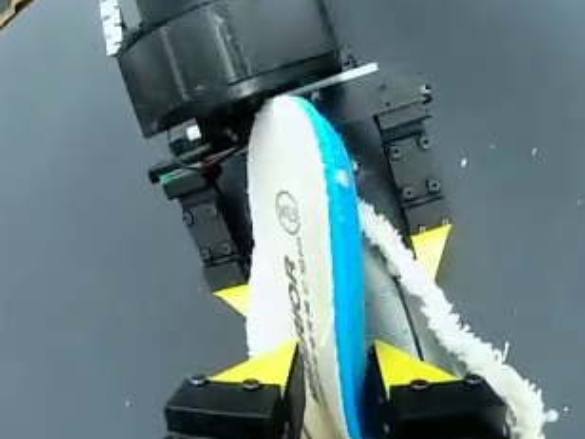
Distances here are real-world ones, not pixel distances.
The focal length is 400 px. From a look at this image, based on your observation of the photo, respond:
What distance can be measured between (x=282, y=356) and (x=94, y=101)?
11.24 inches

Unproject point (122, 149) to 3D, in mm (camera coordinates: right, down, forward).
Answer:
(-126, -50, 274)

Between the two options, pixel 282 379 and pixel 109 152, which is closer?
pixel 282 379

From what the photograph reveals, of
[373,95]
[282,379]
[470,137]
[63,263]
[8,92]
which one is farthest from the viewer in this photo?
[8,92]

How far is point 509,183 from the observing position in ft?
0.646

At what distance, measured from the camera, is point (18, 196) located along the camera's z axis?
0.993ft

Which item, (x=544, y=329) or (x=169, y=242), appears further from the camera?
(x=169, y=242)

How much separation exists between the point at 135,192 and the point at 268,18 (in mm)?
201

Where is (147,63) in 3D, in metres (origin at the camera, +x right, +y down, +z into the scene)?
(-0.038, -0.039, 0.093)

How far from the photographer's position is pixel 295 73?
9.7cm

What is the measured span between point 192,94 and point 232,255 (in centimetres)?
11.1

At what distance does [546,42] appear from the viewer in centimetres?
20.7

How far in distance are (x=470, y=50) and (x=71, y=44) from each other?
1.186 ft

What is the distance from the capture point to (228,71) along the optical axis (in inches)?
3.57

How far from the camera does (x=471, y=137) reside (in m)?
0.208

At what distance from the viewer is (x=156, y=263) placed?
24.4cm

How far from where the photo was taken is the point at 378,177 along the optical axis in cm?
21.7
